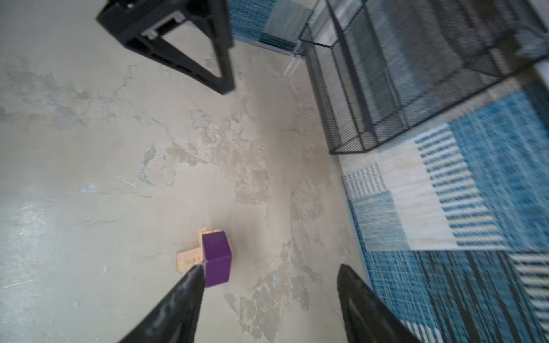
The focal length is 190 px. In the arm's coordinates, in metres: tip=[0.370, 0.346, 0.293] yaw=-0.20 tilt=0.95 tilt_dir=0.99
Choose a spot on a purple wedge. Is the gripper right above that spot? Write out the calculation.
Purple wedge: at (217, 258)
Spot straight below the gripper: (209, 265)
Gap right in the image ≈ 0.008 m
Gap up in the image ≈ 0.006 m
Image right, in the arm's axes = (cos(yaw), sin(yaw)) = (cos(-0.20), sin(-0.20)) = (0.980, -0.199)
Image up, in the arm's axes = (-sin(yaw), cos(yaw)) = (0.199, 0.980)
Move = gap right * image right + gap up * image up = 0.008 * (0.980, -0.199) + 0.006 * (0.199, 0.980) = (0.009, 0.004) m
New position = tip + move = (0.370, 0.346) + (0.009, 0.004) = (0.379, 0.350) m
Length of the move = sqrt(0.009^2 + 0.004^2) = 0.010 m
Lined up (within 0.02 m)? 0.010 < 0.02, so yes
